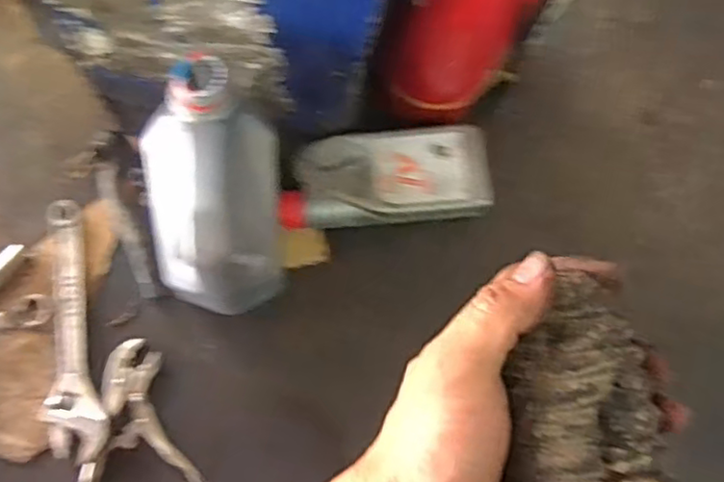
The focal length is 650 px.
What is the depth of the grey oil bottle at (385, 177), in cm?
74.1
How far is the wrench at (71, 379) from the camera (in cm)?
72.3
